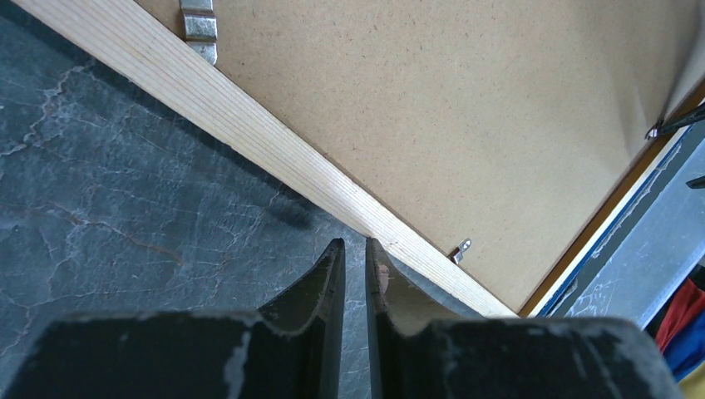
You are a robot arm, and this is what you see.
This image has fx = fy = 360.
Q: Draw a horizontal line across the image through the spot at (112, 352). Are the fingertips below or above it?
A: above
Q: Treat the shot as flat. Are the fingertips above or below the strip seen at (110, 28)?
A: below
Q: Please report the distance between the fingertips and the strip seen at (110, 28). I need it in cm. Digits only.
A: 10.5
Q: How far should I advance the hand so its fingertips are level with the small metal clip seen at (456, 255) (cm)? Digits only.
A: 2.3
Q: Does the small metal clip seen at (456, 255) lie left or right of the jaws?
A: right
